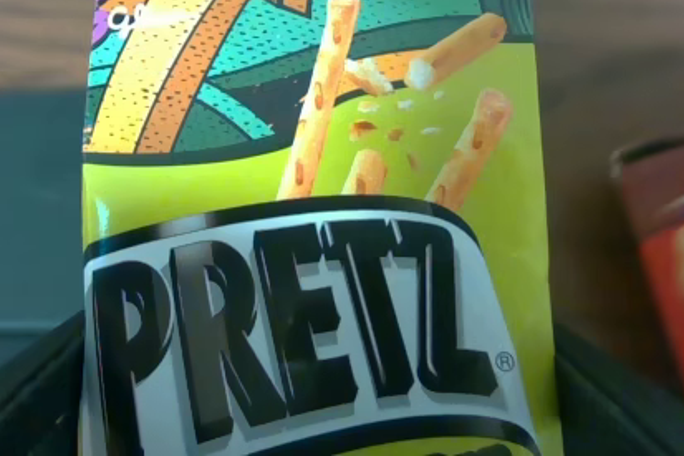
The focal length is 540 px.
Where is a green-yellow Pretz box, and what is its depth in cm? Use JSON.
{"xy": [317, 309], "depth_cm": 7.4}
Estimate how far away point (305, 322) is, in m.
0.07
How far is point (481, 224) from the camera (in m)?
0.08
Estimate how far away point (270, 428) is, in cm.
6.9
